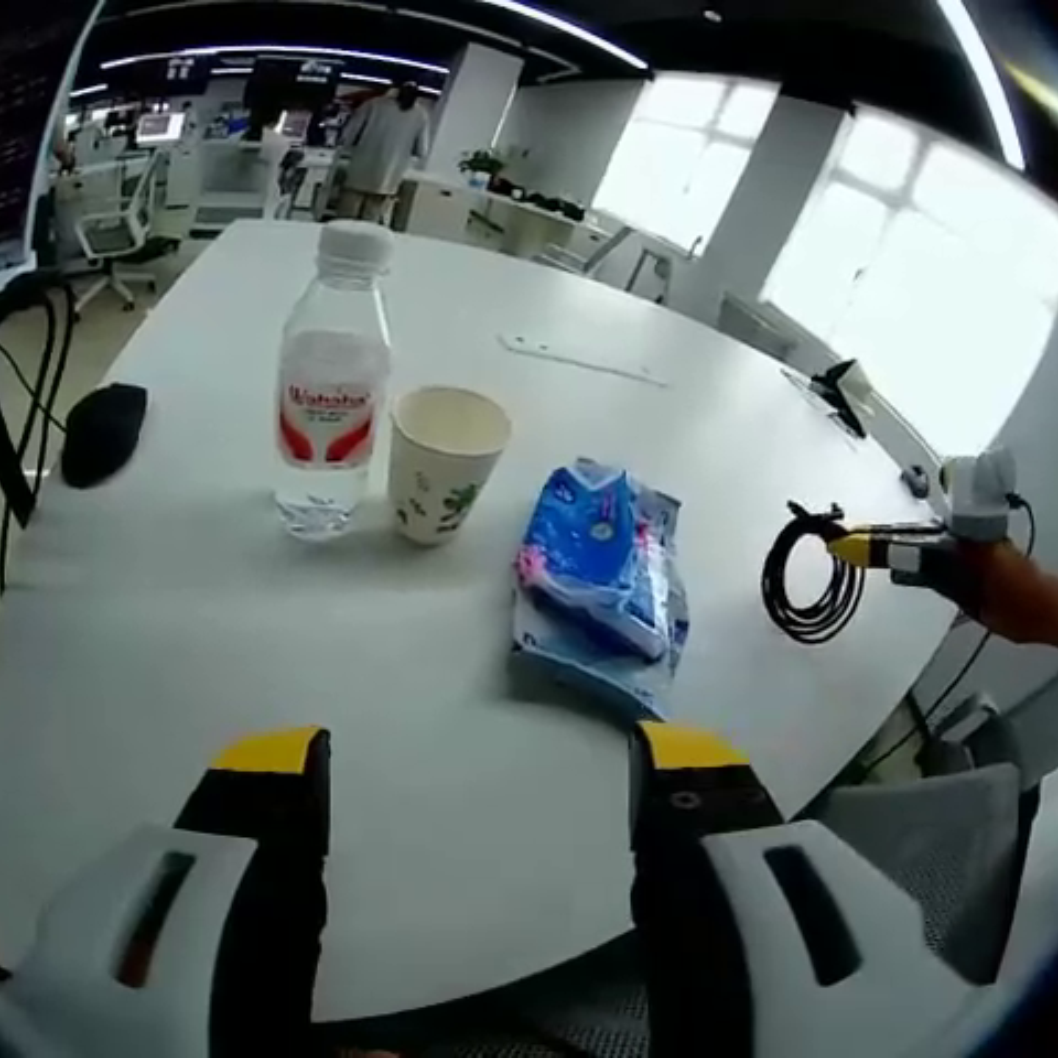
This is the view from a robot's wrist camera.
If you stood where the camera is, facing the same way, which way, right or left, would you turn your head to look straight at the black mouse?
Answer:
left
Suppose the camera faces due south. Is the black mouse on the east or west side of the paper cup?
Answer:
east
